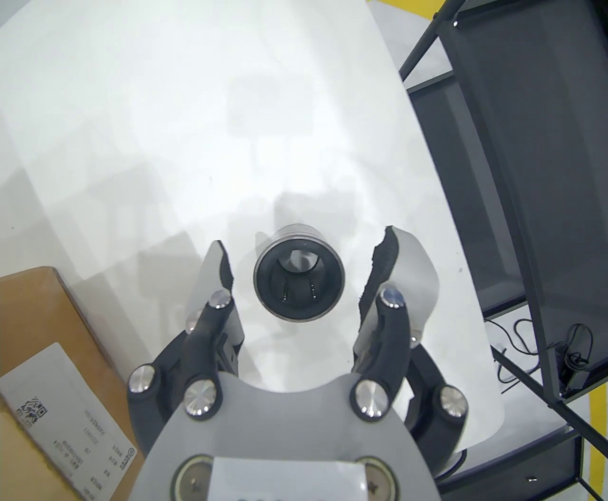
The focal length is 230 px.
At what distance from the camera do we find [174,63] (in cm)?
17.0

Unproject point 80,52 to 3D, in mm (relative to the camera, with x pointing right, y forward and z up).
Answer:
(-179, 168, 159)

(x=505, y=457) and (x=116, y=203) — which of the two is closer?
(x=116, y=203)

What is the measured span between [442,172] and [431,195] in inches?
27.49

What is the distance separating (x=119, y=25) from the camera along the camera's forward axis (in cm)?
16.4

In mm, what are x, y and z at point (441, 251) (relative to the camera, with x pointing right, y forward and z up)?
(127, 190, -8)

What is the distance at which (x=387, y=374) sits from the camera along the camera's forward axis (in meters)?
0.063

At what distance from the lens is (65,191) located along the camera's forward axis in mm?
188

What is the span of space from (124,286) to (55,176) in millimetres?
114

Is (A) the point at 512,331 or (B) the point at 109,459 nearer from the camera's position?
(B) the point at 109,459

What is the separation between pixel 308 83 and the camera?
171 mm

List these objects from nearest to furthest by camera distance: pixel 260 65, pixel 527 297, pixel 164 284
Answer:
pixel 260 65, pixel 164 284, pixel 527 297

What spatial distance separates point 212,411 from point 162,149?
0.635ft

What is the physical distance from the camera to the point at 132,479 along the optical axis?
0.180m

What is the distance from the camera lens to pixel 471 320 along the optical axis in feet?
0.656

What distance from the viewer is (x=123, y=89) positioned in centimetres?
17.4

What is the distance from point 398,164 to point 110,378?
1.077 ft

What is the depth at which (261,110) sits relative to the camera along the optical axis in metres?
0.175

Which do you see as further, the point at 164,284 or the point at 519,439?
the point at 519,439

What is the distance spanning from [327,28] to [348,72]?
0.037m

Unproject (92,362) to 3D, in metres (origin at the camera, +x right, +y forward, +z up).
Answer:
(-0.188, 0.200, -0.113)

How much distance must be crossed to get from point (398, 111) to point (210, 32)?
0.159 meters

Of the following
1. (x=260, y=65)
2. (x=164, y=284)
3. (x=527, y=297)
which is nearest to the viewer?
(x=260, y=65)
